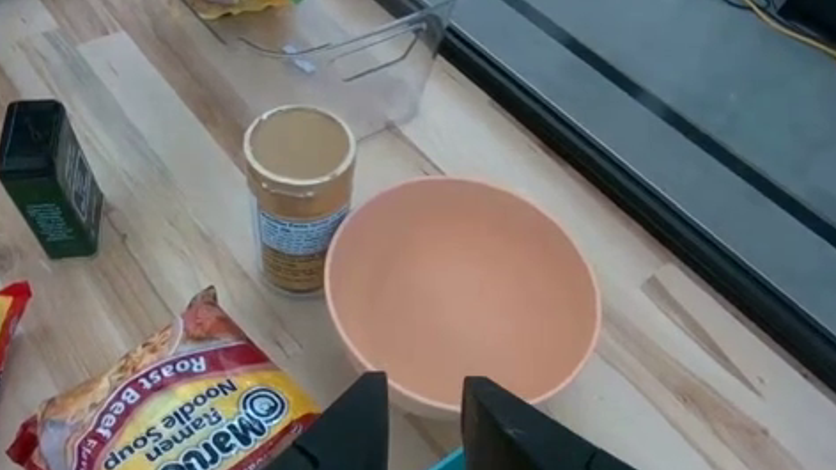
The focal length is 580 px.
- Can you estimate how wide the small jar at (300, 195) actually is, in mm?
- About 49 millimetres.
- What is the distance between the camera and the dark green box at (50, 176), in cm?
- About 31.5 centimetres.
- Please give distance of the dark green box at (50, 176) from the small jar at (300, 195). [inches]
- About 5.7 inches.
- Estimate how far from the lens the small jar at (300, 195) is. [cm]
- About 28.9 centimetres.
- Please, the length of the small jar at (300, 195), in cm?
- About 11.3 centimetres.
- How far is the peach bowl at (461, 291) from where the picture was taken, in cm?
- About 37.2 centimetres.
